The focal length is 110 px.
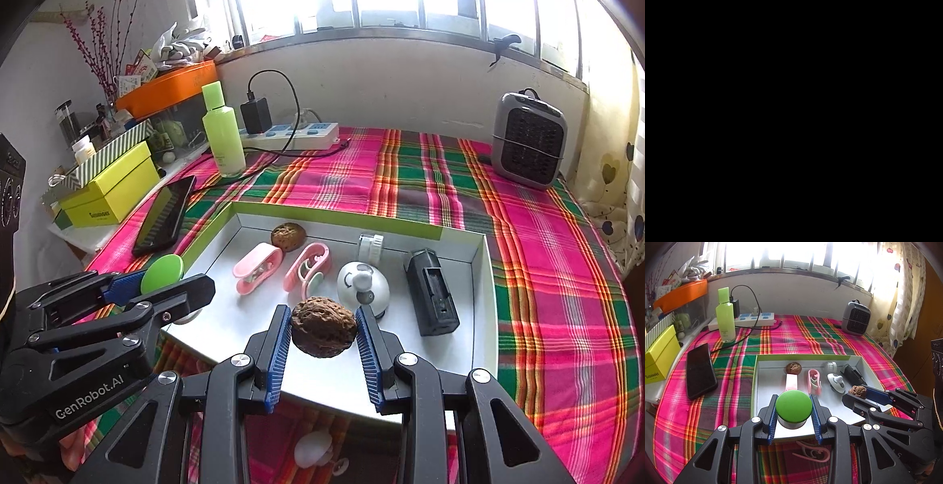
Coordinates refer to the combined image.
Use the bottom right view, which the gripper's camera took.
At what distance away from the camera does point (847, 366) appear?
228 mm

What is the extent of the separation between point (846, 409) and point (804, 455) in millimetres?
109

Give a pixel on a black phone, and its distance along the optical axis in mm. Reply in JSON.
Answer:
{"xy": [700, 370], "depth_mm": 185}

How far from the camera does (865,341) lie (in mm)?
402

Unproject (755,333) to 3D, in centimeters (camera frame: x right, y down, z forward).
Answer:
(-11.8, -10.7, 32.4)

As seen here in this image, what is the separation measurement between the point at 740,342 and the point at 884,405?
0.34m

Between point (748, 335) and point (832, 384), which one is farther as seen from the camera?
point (748, 335)

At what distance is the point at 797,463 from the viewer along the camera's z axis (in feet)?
0.38

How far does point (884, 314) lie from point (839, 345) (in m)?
0.54

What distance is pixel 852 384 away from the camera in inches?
8.46

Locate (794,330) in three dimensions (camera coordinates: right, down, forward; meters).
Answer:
(0.000, -0.123, 0.360)

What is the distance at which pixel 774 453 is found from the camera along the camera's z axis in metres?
0.12

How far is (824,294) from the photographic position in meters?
0.49

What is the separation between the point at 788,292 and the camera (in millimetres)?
462

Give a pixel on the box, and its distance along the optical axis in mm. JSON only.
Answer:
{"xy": [754, 383], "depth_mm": 165}

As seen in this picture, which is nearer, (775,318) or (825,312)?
(775,318)

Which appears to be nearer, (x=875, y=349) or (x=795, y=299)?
(x=875, y=349)

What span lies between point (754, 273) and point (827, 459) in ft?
2.11

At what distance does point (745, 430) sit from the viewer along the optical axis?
64 mm

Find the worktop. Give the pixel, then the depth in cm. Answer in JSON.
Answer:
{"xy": [788, 338], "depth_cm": 31.2}
